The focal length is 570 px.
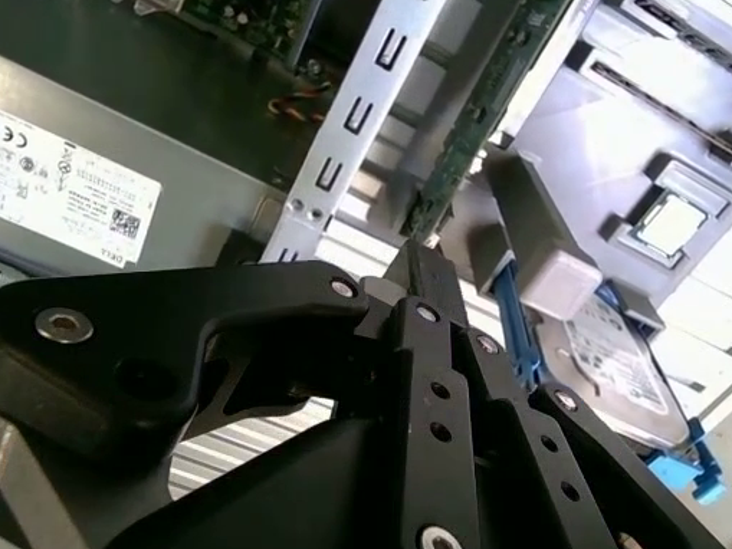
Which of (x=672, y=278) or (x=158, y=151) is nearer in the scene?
(x=158, y=151)

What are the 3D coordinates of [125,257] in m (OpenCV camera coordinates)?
(-0.094, -0.006, 0.230)

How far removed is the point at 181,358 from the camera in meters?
0.077

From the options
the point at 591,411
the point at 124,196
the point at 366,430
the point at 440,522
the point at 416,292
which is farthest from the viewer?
the point at 124,196

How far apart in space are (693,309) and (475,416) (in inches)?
14.65

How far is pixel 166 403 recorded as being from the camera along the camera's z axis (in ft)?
0.228

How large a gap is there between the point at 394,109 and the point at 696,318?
0.887ft

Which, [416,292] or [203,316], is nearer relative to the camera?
[203,316]

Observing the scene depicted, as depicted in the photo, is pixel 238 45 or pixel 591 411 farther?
pixel 238 45

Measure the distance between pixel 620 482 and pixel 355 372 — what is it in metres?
0.053

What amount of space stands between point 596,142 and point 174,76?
0.789ft

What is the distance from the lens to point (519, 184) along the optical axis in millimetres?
328

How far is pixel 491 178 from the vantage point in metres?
0.359

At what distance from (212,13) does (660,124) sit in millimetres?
265

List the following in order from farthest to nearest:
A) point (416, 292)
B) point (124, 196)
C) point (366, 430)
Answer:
point (124, 196)
point (416, 292)
point (366, 430)

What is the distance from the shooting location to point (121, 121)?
203 millimetres

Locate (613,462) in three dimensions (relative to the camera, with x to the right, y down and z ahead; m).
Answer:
(0.045, 0.034, 0.099)

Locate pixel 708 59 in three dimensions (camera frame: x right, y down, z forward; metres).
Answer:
(0.195, -0.122, 0.314)

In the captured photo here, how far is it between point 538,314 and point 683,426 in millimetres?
96

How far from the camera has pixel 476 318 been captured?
41.8 centimetres

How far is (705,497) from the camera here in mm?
273

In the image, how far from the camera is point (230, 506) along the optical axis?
0.063 metres

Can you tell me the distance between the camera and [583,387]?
276 mm
